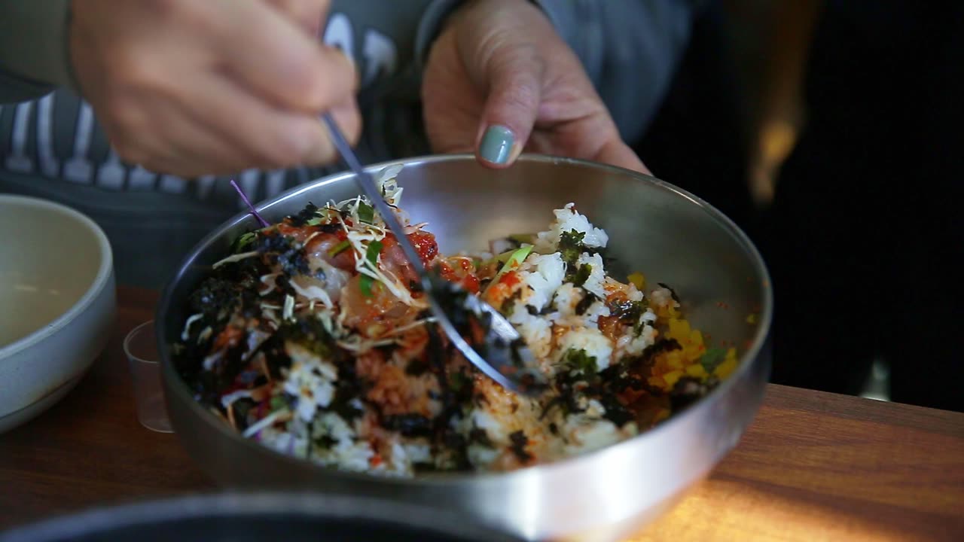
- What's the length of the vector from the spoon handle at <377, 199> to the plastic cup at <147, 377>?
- 11.7cm.
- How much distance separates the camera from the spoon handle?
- 41.1cm.
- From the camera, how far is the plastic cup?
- 45.1cm.
